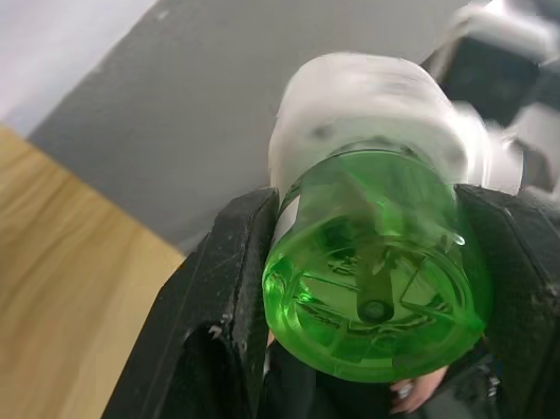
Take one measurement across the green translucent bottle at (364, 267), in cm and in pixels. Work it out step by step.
Actual size ≈ 4.7 cm
Endpoints: (321, 162), (410, 376)
Size in pixels = sqrt((410 - 321)^2 + (376 - 162)^2) = 232 px
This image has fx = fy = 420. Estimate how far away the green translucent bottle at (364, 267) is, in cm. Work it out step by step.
Depth = focal length * actual size / size in pixels = 420 * 4.7 / 232 = 8.5 cm
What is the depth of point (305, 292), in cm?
7.9
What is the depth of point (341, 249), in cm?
7.4
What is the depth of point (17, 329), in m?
0.305
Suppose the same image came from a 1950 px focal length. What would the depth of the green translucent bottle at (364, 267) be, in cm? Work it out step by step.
Depth = focal length * actual size / size in pixels = 1950 * 4.7 / 232 = 39.5 cm
